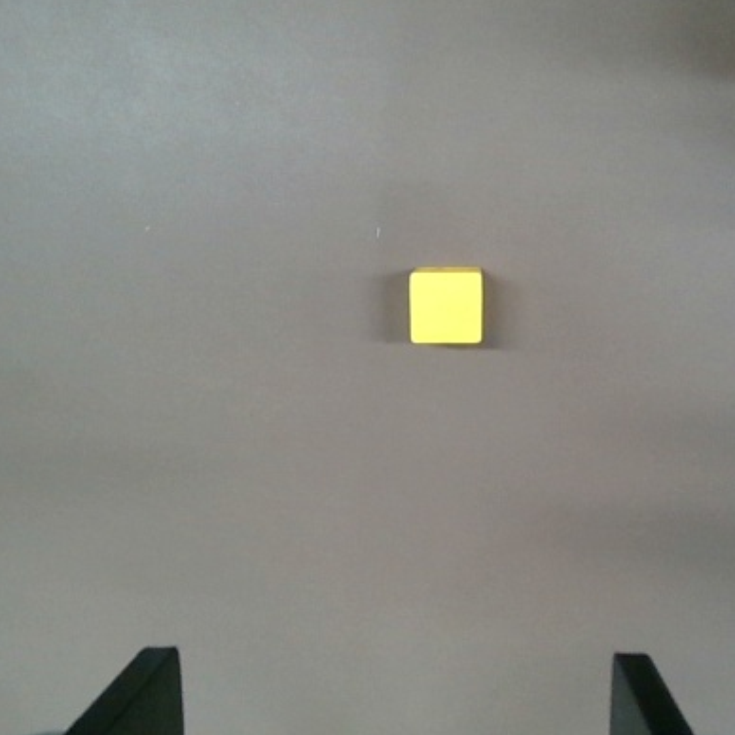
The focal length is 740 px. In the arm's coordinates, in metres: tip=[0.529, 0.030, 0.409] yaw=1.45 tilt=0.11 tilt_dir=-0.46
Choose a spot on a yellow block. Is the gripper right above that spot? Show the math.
Yellow block: at (444, 296)
Spot straight below the gripper: (452, 363)
Offset right in the image ≈ -0.004 m
Offset up in the image ≈ 0.056 m
Image right, in the arm's axes = (cos(yaw), sin(yaw)) = (cos(1.45), sin(1.45)) = (0.121, 0.993)
Image up, in the arm's axes = (-sin(yaw), cos(yaw)) = (-0.993, 0.121)
Move = offset right × image right + offset up × image up = -0.004 × (0.121, 0.993) + 0.056 × (-0.993, 0.121) = (-0.056, 0.003) m
Target = tip + move = (0.529, 0.030) + (-0.056, 0.003) = (0.473, 0.033) m
Distance to move = √((-0.056)² + 0.003²) = 0.056 m
Lined up (within 0.02 m)? 0.056 ≥ 0.02, so no
